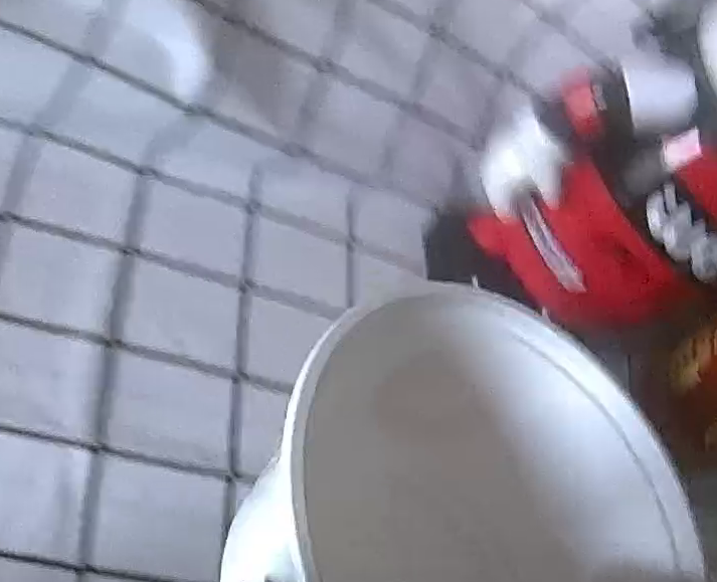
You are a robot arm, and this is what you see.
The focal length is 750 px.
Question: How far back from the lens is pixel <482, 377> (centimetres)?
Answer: 18.4 cm

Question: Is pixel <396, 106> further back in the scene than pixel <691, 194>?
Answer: yes

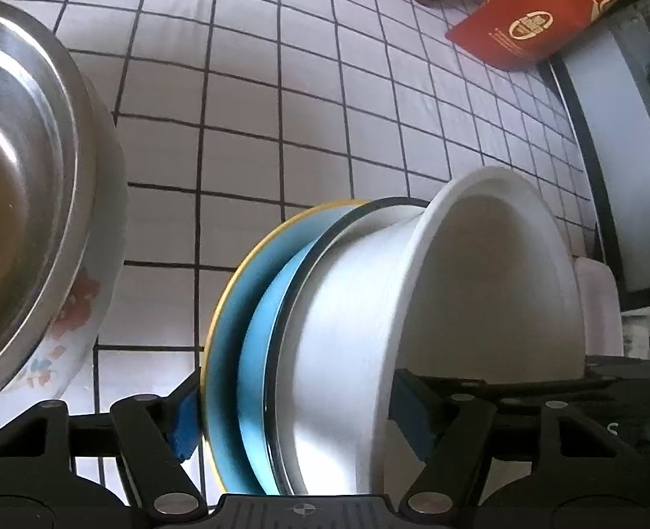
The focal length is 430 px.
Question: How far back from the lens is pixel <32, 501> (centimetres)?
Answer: 4.9 cm

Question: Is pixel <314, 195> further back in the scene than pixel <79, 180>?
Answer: yes

